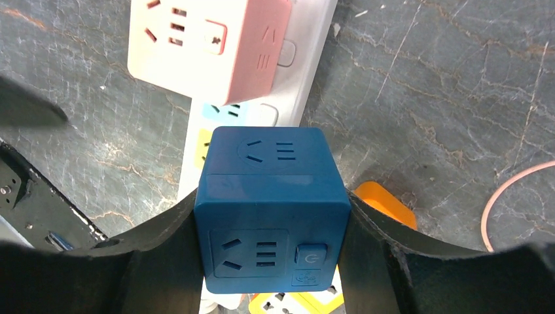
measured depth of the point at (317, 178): 115 mm
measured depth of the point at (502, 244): 195 mm
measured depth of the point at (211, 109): 203 mm
